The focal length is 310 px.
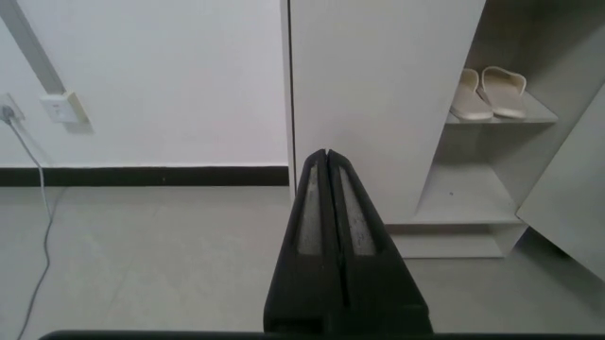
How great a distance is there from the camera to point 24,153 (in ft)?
2.773

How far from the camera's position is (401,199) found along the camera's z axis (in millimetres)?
602

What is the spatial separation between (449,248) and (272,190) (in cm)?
48.7

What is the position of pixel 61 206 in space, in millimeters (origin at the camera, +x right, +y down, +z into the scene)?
(-668, 94, 859)

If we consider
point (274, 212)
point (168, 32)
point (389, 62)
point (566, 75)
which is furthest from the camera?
point (274, 212)

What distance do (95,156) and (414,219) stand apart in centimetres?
84.7

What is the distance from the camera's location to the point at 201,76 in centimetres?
71.5

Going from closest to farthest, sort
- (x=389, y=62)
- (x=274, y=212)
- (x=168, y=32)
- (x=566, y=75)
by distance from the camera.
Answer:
(x=389, y=62) < (x=566, y=75) < (x=168, y=32) < (x=274, y=212)

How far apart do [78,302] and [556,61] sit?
42.59 inches

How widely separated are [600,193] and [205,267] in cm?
77.4

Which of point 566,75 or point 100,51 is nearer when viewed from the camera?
point 566,75

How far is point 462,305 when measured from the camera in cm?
67.5

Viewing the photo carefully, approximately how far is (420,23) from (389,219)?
37.7 cm

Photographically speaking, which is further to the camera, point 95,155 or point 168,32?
point 95,155

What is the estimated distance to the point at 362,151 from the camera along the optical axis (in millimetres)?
525

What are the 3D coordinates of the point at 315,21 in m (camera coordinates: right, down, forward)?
(0.019, -0.194, 0.392)

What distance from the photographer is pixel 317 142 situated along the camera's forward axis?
51.0 centimetres

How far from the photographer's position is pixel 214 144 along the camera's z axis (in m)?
0.828

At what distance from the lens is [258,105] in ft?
2.482

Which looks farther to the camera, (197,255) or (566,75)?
(197,255)

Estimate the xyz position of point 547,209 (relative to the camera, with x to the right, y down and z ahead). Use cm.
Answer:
(48.1, 7.0, 59.1)

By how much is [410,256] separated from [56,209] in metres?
0.958

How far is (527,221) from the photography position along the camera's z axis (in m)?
0.637
